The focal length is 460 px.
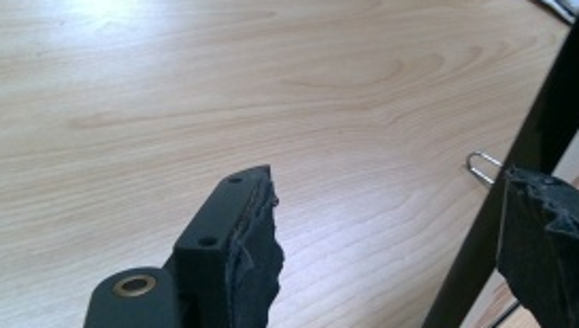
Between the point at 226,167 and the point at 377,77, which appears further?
the point at 377,77

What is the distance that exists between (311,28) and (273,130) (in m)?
0.10

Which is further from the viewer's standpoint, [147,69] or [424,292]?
[147,69]

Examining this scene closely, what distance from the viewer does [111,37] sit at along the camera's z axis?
0.27m

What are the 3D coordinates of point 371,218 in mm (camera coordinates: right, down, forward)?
(44, 29, 243)

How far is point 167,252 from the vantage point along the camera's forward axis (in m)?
0.20

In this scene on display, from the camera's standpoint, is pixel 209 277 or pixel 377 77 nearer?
pixel 209 277

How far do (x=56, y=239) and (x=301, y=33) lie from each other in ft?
0.64

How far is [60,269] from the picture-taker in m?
0.19

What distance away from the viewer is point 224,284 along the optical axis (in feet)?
0.24

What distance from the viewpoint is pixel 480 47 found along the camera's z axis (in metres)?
0.37

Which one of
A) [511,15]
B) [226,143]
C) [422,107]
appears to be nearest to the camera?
[226,143]

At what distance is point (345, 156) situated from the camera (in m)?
0.26

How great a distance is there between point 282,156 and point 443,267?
105 millimetres

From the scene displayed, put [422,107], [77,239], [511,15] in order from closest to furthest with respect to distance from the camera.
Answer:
[77,239] < [422,107] < [511,15]

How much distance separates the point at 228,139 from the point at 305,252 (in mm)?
72

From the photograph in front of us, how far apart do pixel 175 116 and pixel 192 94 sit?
0.059 feet

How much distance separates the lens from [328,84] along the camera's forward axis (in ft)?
0.96

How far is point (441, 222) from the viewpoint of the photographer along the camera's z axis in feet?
0.84

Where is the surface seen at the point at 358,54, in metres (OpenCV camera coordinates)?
(0.048, -0.075, 0.320)

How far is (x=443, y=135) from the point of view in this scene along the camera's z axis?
0.30 metres

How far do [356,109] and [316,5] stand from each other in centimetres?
9.6

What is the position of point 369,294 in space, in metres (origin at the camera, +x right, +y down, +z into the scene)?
(0.039, 0.063, 0.217)
